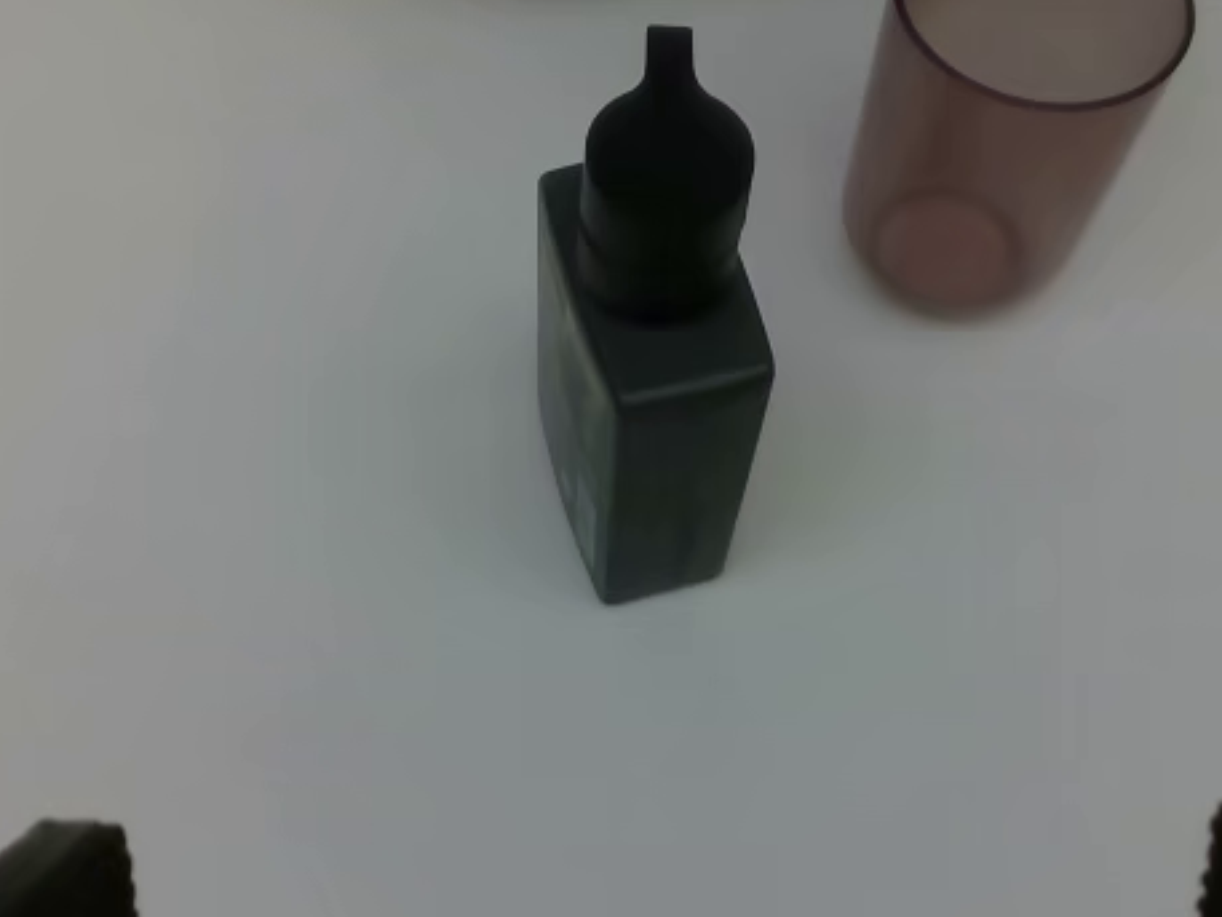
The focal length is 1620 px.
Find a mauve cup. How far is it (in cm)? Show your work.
Location: (1038, 25)
Endpoints: (881, 32), (1117, 169)
Span in pixels = sqrt((1117 - 881)^2 + (169 - 32)^2) = 273 px
Real span: about 6.5 cm
Distance from the camera = focal length * real span / span in pixels = 1620 * 6.5 / 273 = 38.6 cm
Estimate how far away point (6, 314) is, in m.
0.43
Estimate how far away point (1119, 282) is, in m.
0.45
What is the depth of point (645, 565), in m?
0.38
